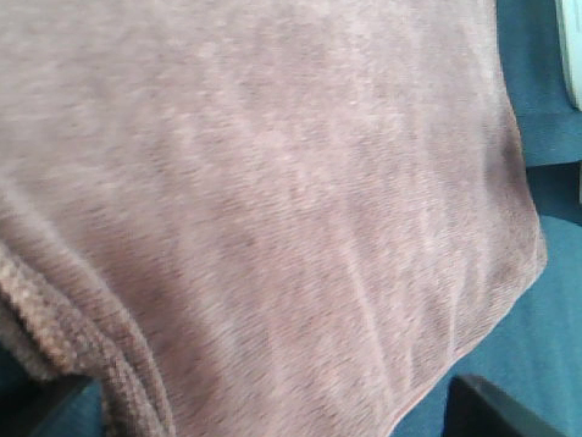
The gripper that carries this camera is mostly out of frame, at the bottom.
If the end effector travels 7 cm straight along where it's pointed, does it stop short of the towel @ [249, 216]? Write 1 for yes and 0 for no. 0
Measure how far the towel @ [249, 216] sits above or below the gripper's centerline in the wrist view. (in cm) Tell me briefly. A correction of 2.9 cm up.
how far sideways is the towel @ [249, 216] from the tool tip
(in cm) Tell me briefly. Approximately 0.5 cm left.
